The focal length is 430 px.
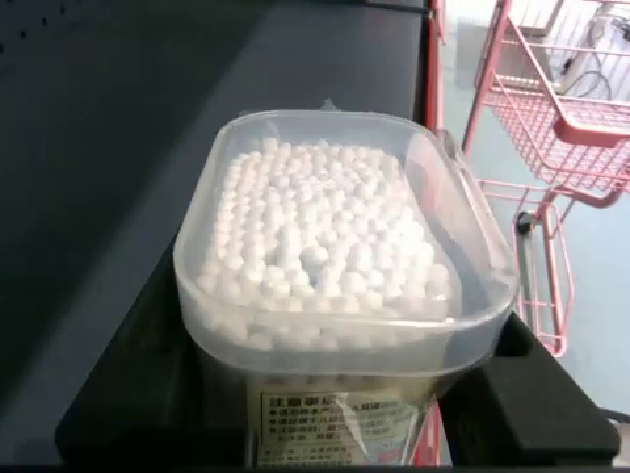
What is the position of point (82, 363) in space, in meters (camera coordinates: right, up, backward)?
(-0.091, -0.049, -0.158)

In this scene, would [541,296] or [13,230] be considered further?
[541,296]

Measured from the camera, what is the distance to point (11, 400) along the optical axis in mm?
145

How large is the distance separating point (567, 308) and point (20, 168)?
1355 mm

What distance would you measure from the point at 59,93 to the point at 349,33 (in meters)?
0.232

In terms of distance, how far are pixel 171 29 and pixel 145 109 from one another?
0.123 metres

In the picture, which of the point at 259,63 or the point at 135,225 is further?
the point at 259,63

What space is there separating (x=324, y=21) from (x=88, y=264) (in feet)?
0.971

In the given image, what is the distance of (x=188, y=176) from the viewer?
0.229 meters

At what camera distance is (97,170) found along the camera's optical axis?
0.223 metres

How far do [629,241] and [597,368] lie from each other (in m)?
0.531

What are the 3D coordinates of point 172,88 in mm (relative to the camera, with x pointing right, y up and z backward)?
(-96, 99, -283)

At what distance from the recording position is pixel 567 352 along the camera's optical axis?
1158 millimetres

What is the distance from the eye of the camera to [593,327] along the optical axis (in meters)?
1.217

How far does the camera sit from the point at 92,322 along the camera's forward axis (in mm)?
170

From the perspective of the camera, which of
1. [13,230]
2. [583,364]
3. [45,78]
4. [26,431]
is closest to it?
[26,431]

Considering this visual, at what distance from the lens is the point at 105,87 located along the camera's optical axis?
27.9 cm

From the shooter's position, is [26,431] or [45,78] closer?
[26,431]

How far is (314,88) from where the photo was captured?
11.90 inches

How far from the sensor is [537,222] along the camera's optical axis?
1427mm

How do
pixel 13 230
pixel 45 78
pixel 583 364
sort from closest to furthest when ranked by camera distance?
pixel 13 230 → pixel 45 78 → pixel 583 364

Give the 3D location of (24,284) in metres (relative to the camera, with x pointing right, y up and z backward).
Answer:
(-0.127, -0.021, -0.176)
